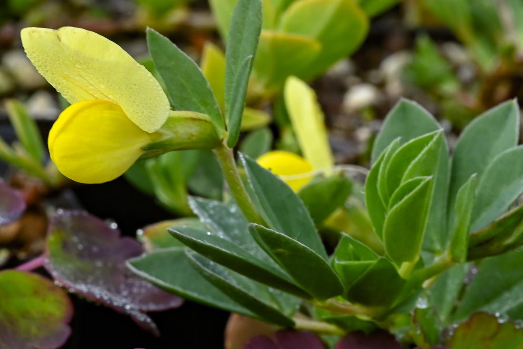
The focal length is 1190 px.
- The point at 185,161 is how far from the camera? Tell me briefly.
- 15.3 cm from the camera.
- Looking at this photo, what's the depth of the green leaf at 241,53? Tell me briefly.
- 12.3 cm, roughly.
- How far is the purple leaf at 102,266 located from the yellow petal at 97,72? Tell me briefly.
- Estimated: 3.5 cm.
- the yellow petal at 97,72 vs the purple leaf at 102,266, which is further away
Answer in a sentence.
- I'd go with the purple leaf.
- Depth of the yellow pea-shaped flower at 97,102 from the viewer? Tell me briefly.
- 12.1 cm.
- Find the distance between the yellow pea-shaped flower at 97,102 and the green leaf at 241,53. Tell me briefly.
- Looks like 1.6 cm.
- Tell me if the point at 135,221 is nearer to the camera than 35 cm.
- yes
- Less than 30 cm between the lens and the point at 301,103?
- yes
